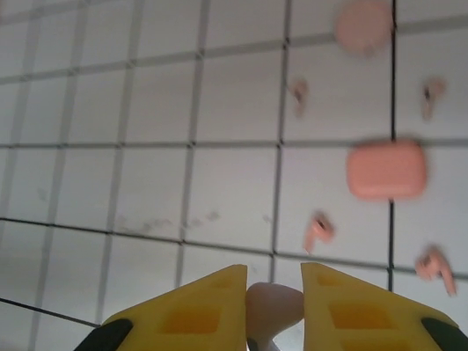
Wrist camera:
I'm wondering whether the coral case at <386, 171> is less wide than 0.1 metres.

yes

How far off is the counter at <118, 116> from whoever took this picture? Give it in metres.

Roughly 0.414 metres.

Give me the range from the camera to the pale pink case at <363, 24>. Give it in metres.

Close to 0.293 metres.

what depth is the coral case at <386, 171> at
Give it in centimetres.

Around 27.3 centimetres.

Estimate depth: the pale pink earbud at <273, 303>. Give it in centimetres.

The depth is 9.2 centimetres.

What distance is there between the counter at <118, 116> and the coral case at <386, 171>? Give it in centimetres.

That's roughly 31.2 centimetres.

